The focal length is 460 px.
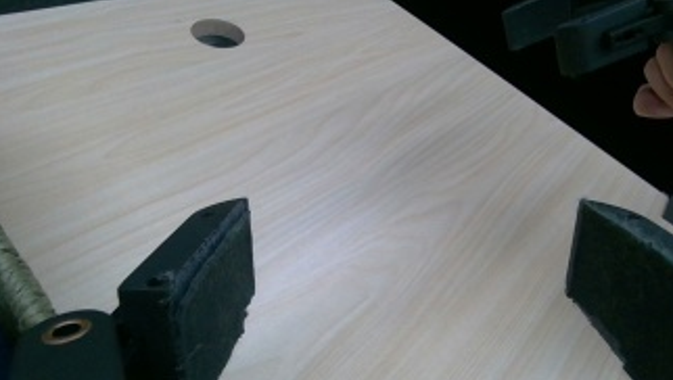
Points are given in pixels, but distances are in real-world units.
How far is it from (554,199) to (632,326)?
362mm

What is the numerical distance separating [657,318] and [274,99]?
366 millimetres

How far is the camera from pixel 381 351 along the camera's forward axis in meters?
0.272

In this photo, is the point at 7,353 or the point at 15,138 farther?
the point at 15,138

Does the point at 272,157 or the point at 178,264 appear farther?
the point at 272,157

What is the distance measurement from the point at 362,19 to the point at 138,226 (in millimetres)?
363

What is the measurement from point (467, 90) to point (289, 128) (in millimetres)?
216

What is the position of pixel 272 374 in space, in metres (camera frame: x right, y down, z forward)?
(-0.035, 0.102, 0.251)

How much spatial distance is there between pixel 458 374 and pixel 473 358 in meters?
0.017

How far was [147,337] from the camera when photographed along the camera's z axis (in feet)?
0.218

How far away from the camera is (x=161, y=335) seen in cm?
6.6

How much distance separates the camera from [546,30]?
266 millimetres

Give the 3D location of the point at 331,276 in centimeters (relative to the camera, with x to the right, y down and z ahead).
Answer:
(-0.3, 5.7, 30.0)

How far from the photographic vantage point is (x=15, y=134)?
31.8 centimetres

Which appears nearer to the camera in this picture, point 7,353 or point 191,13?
point 7,353

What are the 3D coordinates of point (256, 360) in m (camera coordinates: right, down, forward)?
(-0.044, 0.095, 0.254)

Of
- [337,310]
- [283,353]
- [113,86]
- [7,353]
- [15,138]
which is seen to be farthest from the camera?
[113,86]

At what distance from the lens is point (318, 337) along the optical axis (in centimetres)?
27.0

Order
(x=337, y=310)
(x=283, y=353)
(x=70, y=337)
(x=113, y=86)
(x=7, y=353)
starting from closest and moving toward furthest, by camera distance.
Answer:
(x=70, y=337)
(x=7, y=353)
(x=283, y=353)
(x=337, y=310)
(x=113, y=86)

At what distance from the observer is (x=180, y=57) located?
413mm

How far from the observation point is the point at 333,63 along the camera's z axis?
1.519 feet

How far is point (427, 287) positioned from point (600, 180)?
254 millimetres

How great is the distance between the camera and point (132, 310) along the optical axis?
0.066 metres
